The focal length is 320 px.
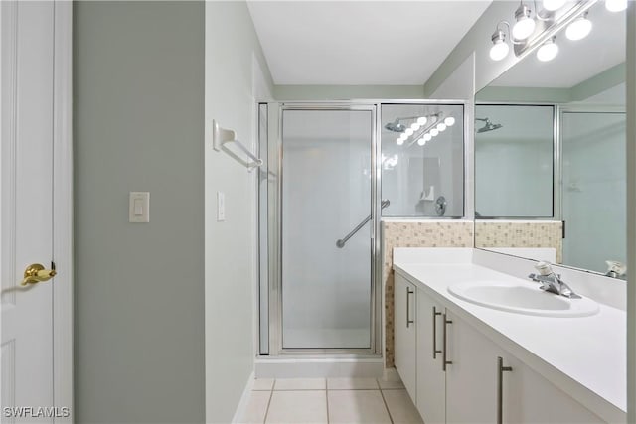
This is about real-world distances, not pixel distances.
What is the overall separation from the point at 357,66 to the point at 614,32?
1.88 m

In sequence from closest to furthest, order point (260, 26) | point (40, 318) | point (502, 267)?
point (40, 318), point (502, 267), point (260, 26)

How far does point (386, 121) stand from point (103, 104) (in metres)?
1.75

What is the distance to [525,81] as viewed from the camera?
1644 mm

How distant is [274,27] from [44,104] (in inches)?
63.5

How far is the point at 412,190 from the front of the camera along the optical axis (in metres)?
2.33

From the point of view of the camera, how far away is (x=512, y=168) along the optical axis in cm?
179

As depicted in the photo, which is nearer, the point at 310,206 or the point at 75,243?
the point at 75,243

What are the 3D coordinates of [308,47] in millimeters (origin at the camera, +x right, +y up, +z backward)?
(-73, 1283, -2467)

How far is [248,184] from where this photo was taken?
6.65 ft

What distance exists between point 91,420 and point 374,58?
2.82m

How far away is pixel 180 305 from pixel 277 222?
1.17m

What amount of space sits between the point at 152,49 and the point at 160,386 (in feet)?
4.12

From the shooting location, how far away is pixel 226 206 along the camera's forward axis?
1481 mm

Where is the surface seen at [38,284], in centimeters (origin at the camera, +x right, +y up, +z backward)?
(-91, -24, -103)

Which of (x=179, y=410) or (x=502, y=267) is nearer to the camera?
(x=179, y=410)

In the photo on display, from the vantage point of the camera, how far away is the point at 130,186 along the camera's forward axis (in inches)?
46.1

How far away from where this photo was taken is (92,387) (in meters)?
1.18

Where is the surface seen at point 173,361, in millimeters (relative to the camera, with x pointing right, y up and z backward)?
(-542, -563, -1189)

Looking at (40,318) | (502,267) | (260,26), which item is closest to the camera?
(40,318)

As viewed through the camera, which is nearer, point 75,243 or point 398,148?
point 75,243

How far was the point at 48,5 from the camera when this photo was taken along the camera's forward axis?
1.07 m

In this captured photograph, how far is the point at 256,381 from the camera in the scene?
7.18 ft
